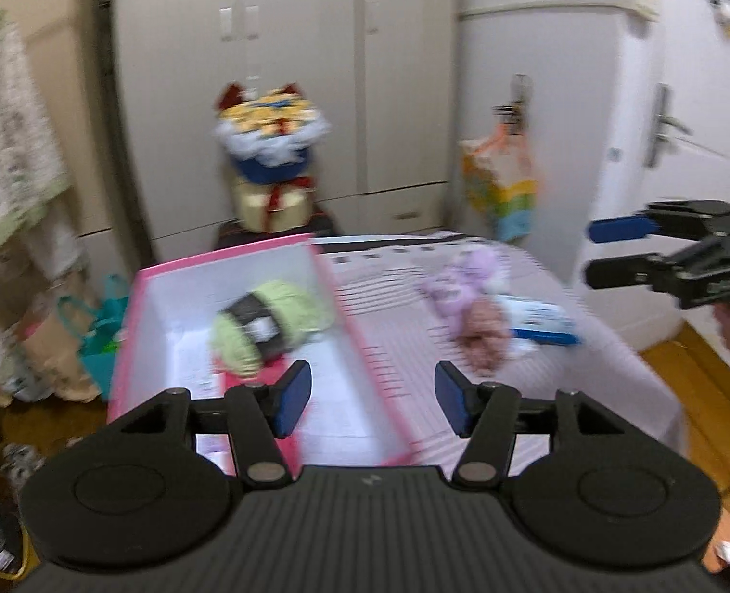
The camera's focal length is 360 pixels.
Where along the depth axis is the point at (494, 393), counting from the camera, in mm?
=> 99 millimetres
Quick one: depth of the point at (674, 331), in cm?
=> 121.5 centimetres
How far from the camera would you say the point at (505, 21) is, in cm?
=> 75.4 centimetres
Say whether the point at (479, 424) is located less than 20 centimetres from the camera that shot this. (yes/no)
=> yes
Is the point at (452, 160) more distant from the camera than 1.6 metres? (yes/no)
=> no
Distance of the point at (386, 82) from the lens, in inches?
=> 38.4 inches
